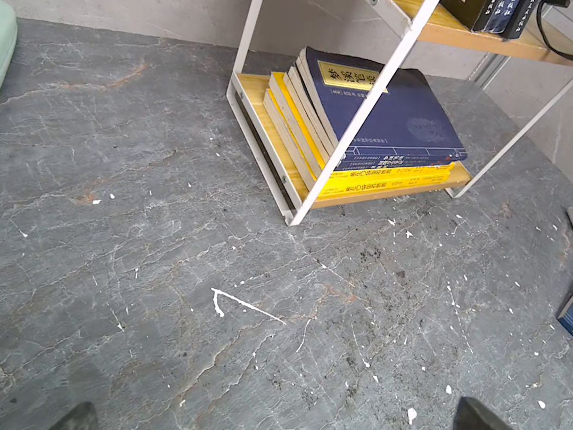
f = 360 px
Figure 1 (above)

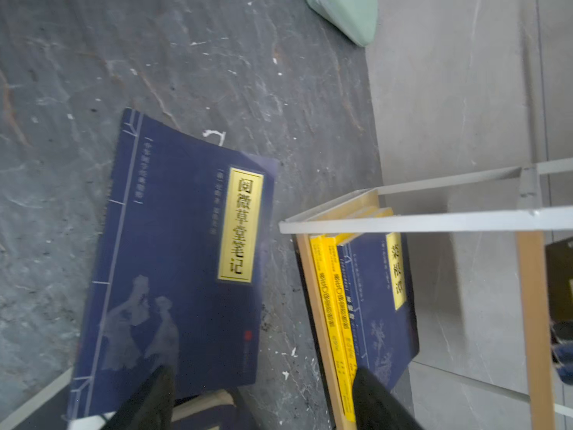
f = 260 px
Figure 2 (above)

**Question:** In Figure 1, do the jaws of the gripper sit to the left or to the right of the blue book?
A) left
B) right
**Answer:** A

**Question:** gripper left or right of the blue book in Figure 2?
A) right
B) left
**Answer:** A

